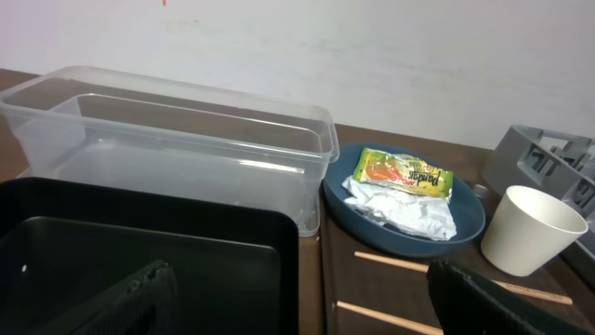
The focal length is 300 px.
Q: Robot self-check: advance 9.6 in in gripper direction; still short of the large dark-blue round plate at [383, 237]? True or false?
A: false
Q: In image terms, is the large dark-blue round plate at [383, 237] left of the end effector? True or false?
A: false
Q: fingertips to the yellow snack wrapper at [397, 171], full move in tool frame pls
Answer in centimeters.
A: right: 14.2 cm / down: 12.6 cm / forward: 32.2 cm
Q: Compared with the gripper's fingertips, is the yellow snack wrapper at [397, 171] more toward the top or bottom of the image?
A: top
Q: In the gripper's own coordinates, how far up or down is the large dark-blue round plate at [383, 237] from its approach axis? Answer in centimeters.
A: down: 13.1 cm
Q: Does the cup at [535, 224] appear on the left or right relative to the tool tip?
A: right
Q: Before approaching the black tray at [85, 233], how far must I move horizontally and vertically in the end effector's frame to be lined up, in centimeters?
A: left: 20.7 cm / down: 11.1 cm
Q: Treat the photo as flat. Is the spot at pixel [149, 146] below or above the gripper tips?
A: above
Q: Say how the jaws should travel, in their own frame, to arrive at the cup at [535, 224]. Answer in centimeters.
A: right: 23.8 cm / down: 11.2 cm / forward: 17.6 cm
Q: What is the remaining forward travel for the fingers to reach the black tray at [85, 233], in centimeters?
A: 16.1 cm
